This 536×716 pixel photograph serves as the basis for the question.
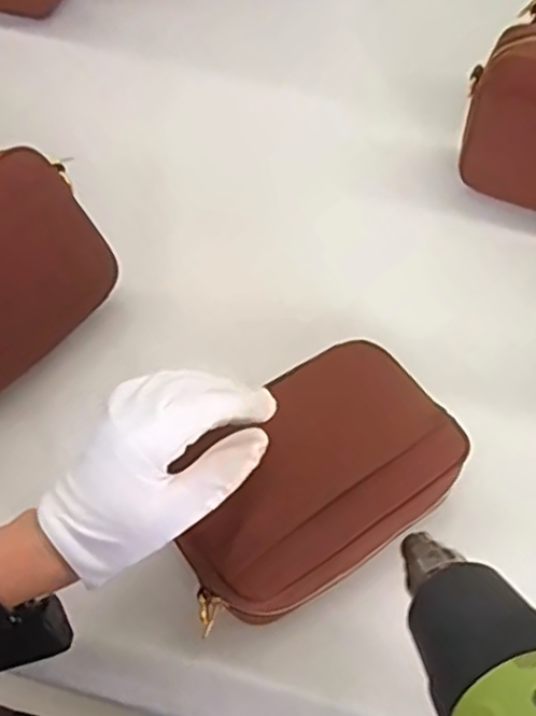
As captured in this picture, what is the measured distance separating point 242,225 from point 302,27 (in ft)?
0.848

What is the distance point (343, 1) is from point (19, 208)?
47.5cm

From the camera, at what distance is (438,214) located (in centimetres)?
66.4

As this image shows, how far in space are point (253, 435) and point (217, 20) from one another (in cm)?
57.3

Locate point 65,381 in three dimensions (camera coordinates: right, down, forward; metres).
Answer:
(-0.157, 0.023, 0.570)

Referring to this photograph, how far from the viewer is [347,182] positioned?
0.689 m

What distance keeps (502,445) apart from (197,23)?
536 mm

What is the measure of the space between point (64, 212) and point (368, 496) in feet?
0.981

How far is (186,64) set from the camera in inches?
30.03

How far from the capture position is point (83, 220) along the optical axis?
0.557 m

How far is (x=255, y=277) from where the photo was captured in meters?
0.642

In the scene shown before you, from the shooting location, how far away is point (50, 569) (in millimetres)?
377

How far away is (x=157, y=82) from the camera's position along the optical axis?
0.749 metres

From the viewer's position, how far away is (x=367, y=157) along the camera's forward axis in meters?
0.706

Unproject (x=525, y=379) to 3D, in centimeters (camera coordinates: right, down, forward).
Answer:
(20.8, 2.1, 57.7)

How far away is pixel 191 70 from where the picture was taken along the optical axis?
758 mm

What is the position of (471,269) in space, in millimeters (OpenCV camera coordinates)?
(175, -70, 633)

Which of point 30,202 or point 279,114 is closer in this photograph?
point 30,202

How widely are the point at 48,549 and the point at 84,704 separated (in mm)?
229
